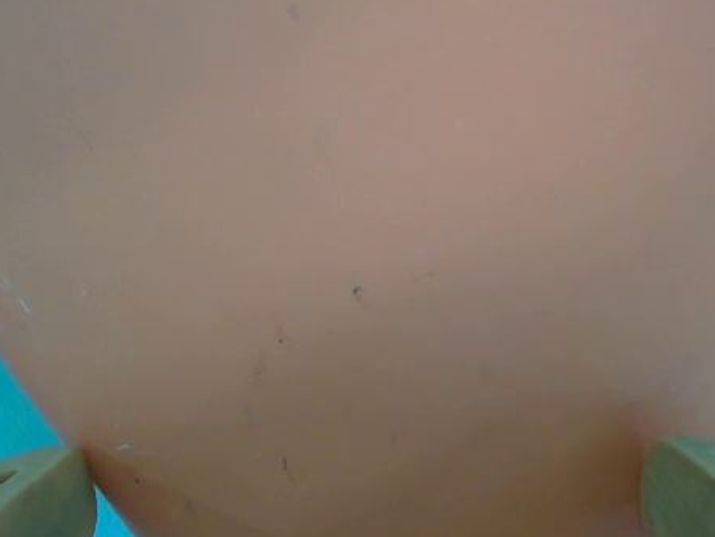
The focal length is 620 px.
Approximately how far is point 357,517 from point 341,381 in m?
0.02

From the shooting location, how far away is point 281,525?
0.09 meters

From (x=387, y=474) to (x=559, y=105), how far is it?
6.3cm

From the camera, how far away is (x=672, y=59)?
0.326 ft

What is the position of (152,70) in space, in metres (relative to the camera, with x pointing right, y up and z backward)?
(-0.031, 0.030, -0.093)

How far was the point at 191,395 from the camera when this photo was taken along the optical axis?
3.58 inches

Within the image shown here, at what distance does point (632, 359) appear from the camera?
0.10 metres

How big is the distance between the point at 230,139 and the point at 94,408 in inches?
1.73

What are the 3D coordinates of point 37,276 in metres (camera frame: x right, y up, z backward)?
(-0.047, -0.001, -0.090)

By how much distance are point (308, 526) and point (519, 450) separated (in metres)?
0.03

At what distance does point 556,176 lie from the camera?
97mm

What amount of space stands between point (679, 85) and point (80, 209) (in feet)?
0.32

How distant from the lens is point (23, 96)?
3.63 inches

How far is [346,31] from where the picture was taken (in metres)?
0.09

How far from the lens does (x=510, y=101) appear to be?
0.316ft

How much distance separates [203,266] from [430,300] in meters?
0.03

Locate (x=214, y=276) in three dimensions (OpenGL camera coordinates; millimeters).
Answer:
(-21, -1, -92)

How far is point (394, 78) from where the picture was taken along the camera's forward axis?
95 mm
